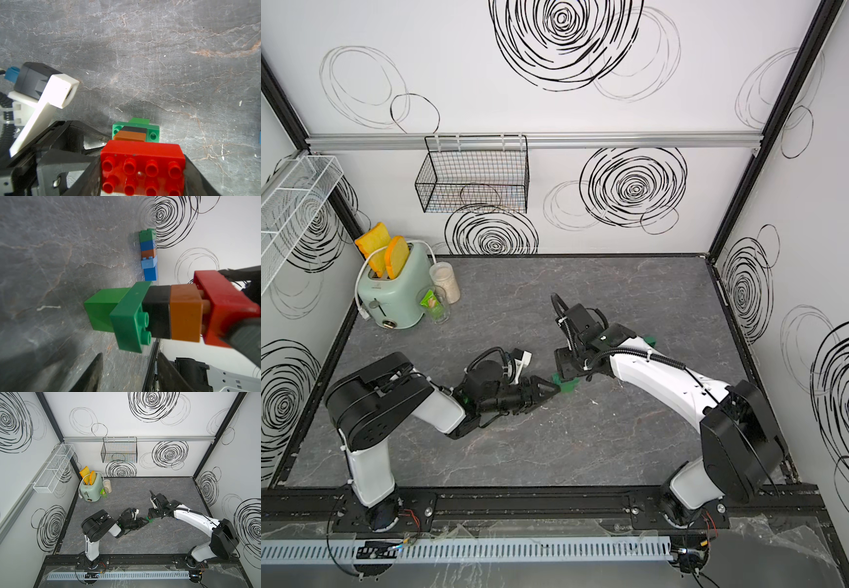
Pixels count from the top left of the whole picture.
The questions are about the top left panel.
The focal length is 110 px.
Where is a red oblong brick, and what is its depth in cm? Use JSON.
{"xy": [142, 151], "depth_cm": 8.5}
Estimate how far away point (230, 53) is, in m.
0.181
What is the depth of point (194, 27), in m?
0.187
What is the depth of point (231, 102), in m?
0.182
